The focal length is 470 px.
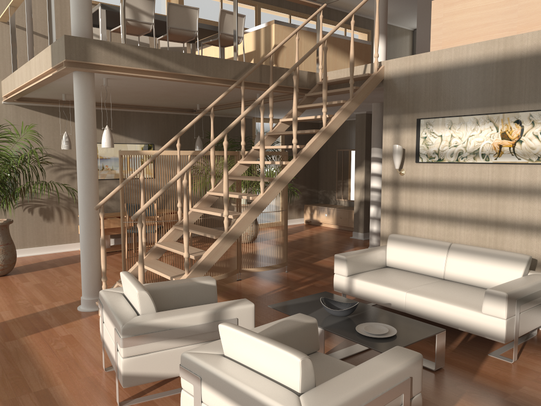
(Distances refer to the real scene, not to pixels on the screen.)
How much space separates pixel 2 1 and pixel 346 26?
7.45m

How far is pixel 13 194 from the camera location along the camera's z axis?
6451 millimetres

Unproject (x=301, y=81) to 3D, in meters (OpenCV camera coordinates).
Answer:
(0.41, -1.60, 6.17)

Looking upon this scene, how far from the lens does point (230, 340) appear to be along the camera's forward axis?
2.33m

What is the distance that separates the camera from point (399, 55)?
12.8 metres

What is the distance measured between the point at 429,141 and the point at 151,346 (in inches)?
144

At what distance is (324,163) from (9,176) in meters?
6.87

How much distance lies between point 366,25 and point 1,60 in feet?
27.8

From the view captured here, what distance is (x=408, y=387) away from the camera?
229 centimetres

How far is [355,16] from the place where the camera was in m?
11.6

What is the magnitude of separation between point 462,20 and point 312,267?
3.64 meters

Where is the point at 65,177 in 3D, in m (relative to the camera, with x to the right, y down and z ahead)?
(-3.38, -0.41, 7.74)

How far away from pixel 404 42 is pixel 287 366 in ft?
41.2

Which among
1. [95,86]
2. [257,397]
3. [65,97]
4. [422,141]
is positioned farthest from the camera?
[65,97]

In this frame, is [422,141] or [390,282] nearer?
[390,282]

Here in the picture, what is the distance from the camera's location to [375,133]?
728cm

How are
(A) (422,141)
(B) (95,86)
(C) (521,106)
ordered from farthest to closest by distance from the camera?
(B) (95,86)
(A) (422,141)
(C) (521,106)

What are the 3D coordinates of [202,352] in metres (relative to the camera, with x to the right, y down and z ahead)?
(-0.35, 0.77, 2.42)

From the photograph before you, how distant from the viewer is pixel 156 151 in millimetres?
5091

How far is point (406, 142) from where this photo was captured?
536 centimetres

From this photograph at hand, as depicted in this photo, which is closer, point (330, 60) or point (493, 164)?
point (493, 164)

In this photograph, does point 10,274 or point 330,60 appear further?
point 330,60

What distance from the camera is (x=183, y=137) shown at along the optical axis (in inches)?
354
